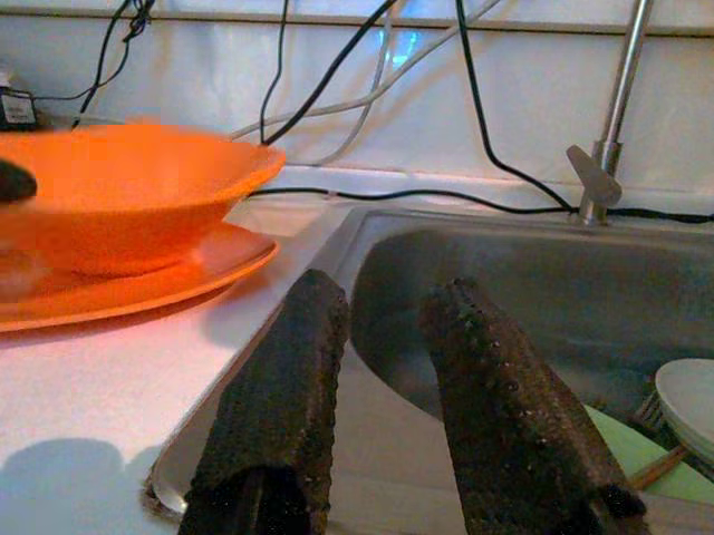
Where along the depth axis is the spot at [388, 25], counting from the camera?
19 inches
Between the spot at [625, 83] and the spot at [58, 271], how far is it?
21 inches
dist the spot at [205, 226] to the spot at [443, 104]?
14 inches
Say the depth of the spot at [58, 271].
10 inches
